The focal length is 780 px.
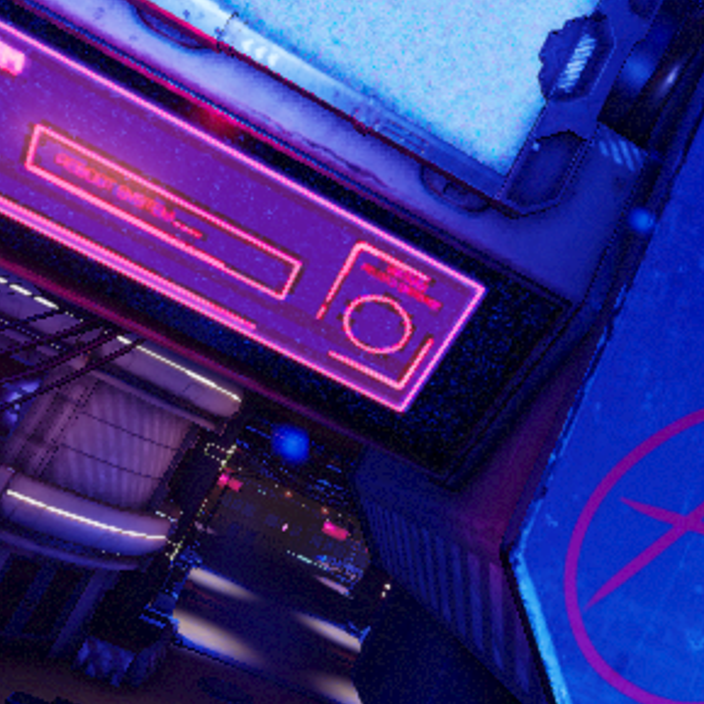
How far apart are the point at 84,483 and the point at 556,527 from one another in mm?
22095

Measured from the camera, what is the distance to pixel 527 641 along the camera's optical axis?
379 centimetres

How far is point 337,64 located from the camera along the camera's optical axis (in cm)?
352

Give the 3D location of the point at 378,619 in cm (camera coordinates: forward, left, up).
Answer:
(866, -37, -288)

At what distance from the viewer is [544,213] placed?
152 inches

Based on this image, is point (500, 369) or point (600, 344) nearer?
point (600, 344)

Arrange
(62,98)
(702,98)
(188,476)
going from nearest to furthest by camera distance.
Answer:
(702,98) < (62,98) < (188,476)

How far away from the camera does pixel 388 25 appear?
3519 millimetres

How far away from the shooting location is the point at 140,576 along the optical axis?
31.1 meters

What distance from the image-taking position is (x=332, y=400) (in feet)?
15.3

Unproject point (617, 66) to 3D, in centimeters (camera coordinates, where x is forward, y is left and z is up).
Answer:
(348, -127, 136)

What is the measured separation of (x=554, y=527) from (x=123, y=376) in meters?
21.2

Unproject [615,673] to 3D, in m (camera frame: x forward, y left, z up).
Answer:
(3.39, -1.19, -1.43)

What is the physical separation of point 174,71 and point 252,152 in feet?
1.60

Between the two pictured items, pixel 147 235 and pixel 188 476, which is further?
pixel 188 476

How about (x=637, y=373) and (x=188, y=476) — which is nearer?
(x=637, y=373)

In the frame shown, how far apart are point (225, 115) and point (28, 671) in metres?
23.4

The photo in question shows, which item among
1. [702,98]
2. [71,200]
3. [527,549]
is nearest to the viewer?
[527,549]

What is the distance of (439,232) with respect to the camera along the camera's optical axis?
12.4 feet

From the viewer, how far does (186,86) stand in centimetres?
374

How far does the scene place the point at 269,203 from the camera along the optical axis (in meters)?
4.04

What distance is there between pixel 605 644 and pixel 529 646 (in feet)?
1.11

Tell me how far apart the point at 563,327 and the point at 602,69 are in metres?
1.30
